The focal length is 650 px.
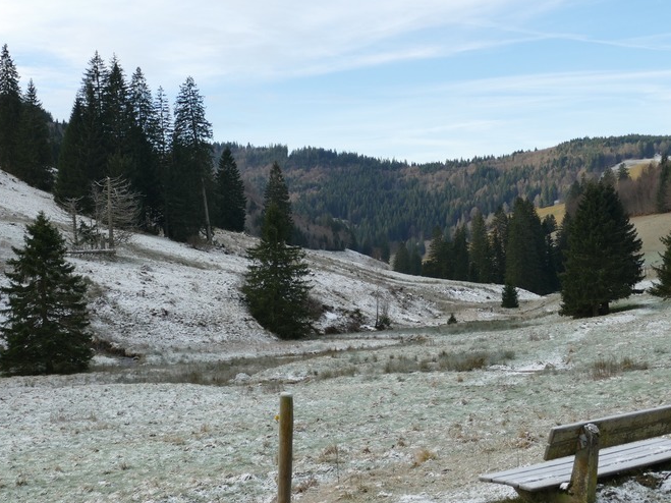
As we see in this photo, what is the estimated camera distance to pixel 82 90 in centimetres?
7663

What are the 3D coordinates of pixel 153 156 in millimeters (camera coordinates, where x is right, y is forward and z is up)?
(-20763, 75355, 10827)

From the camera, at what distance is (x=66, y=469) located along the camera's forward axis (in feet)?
45.3

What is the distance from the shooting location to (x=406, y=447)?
13.1 m

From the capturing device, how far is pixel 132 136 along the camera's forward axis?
73947mm

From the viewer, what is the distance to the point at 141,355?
3858 cm

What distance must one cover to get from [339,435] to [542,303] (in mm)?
55609

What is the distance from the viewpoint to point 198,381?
91.0 ft

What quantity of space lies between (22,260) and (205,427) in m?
19.3

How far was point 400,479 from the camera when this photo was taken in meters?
10.8

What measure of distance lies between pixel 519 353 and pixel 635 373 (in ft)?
28.9

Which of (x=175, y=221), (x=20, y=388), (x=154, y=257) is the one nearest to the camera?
(x=20, y=388)

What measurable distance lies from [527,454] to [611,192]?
42379 millimetres

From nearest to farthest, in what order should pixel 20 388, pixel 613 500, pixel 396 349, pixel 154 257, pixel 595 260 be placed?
pixel 613 500
pixel 20 388
pixel 396 349
pixel 595 260
pixel 154 257

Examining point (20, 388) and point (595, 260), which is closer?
point (20, 388)

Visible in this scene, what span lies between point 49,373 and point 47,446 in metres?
16.1

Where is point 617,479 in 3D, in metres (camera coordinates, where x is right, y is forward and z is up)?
(3.59, 8.16, -2.90)

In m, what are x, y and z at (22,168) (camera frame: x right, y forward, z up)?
(-36.62, 77.83, 9.69)

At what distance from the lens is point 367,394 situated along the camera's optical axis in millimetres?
20062

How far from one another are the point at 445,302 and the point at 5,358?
5150 cm

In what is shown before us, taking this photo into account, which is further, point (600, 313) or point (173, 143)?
point (173, 143)

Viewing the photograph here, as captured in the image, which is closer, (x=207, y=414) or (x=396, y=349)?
(x=207, y=414)

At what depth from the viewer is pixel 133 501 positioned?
11370 mm
